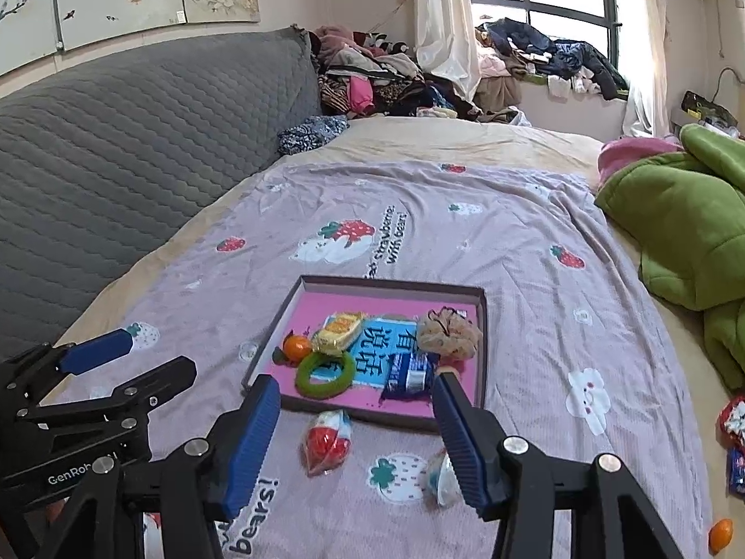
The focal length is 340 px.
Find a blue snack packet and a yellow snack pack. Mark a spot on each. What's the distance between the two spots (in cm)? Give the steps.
Blue snack packet: at (411, 371), depth ≈ 39.8 cm
Yellow snack pack: at (335, 337), depth ≈ 42.9 cm
Difference in the image plane ≈ 10.2 cm
Depth difference = 42.9 - 39.8 = 3.1 cm
Distance = sqrt(difference in the image plane^2 + depth difference^2) = sqrt(10.2^2 + 3.1^2) = 10.7 cm
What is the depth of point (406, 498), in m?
0.294
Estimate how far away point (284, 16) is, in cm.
149.5
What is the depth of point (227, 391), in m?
0.424
